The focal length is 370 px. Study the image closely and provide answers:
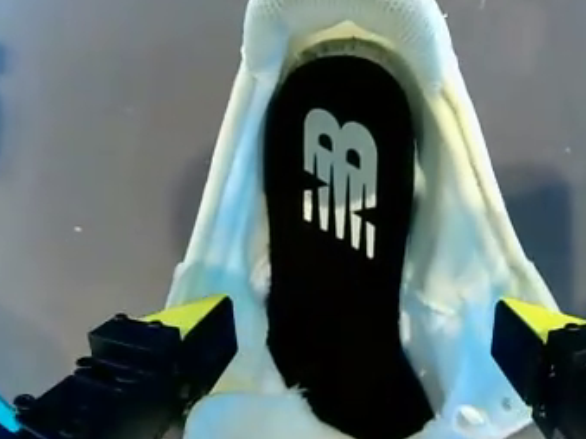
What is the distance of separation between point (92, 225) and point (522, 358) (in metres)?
0.235

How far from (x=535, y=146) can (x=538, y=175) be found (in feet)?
0.054

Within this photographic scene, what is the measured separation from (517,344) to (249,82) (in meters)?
0.101

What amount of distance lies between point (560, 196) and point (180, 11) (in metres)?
0.245

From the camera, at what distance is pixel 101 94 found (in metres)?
0.200

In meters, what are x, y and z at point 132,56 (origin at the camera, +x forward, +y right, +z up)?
(0.193, -0.103, 0.093)

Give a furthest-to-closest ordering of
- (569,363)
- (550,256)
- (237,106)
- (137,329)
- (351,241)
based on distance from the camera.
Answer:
(550,256) > (351,241) > (237,106) > (137,329) > (569,363)

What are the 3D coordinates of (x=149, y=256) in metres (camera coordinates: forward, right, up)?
(0.208, -0.087, -0.024)

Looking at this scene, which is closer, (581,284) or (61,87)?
(581,284)

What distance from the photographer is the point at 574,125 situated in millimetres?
154

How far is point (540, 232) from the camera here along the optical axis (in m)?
0.167

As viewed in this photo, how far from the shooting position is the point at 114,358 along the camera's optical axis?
7.3 cm

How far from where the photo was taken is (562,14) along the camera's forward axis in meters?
0.144

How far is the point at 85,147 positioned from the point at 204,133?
0.294 ft

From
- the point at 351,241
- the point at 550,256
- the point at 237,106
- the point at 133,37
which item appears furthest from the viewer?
the point at 133,37

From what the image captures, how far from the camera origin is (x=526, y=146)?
6.37 inches

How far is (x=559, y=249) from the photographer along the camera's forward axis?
0.166m

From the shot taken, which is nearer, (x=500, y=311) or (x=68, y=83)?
(x=500, y=311)

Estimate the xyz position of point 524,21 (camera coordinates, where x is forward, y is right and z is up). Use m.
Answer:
(0.150, 0.126, 0.108)

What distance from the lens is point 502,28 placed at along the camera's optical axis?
15.4cm

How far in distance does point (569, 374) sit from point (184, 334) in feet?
0.277

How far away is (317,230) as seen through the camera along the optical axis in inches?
5.90
